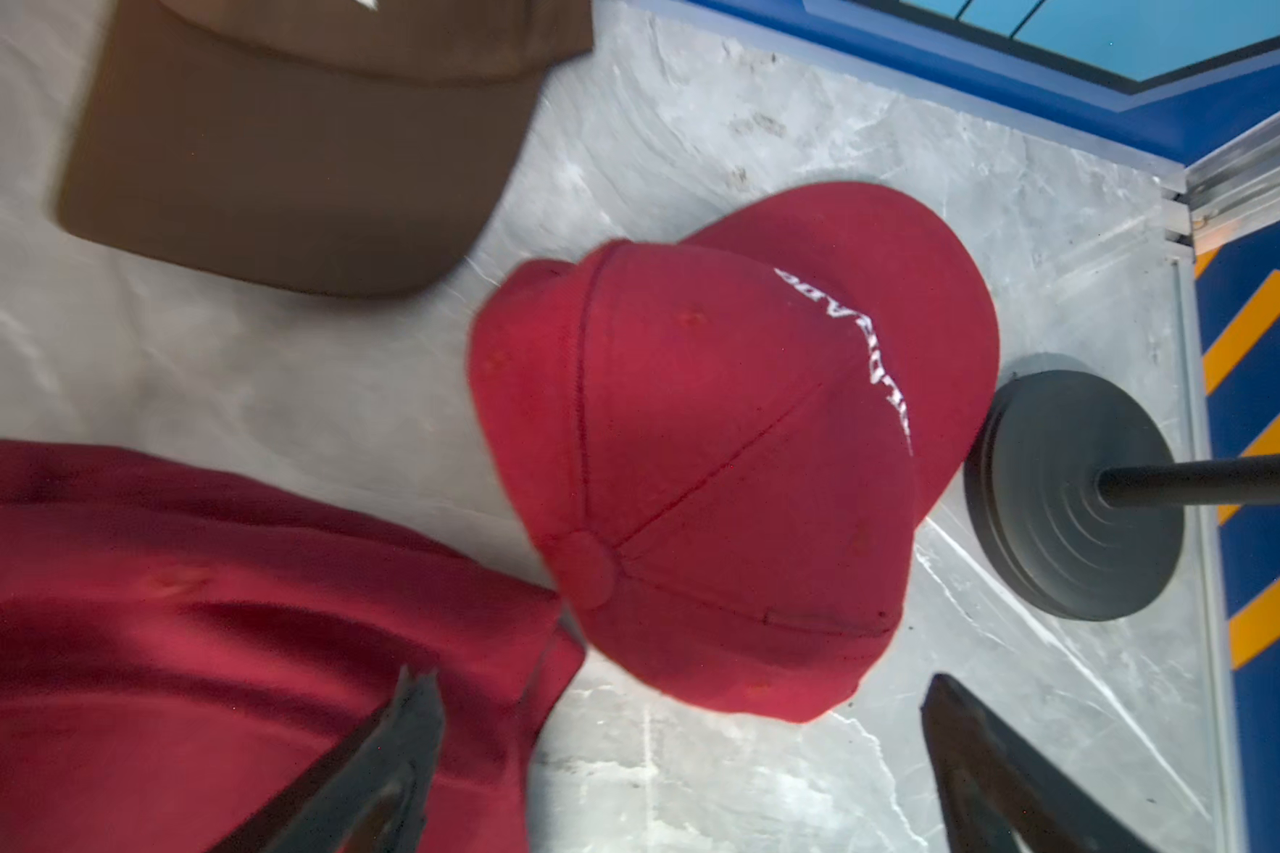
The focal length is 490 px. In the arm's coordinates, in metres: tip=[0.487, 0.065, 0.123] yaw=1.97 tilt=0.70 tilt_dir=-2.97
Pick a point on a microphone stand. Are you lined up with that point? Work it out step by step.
Microphone stand: pixel (1070, 497)
Spot straight below the gripper: (665, 671)
Offset right in the picture ≈ 0.200 m
Offset up in the picture ≈ 0.048 m
Picture right, in the arm's axes = (cos(yaw), sin(yaw)) = (cos(1.97), sin(1.97)) = (-0.389, 0.921)
Picture up, in the arm's axes = (-sin(yaw), cos(yaw)) = (-0.921, -0.389)
Move = offset right × picture right + offset up × picture up = 0.200 × (-0.389, 0.921) + 0.048 × (-0.921, -0.389) = (-0.122, 0.166) m
Target = tip + move = (0.487, 0.065) + (-0.122, 0.166) = (0.365, 0.231) m
Distance to move = √((-0.122)² + 0.166²) = 0.206 m
Lined up (within 0.02 m)? 0.206 ≥ 0.02, so no
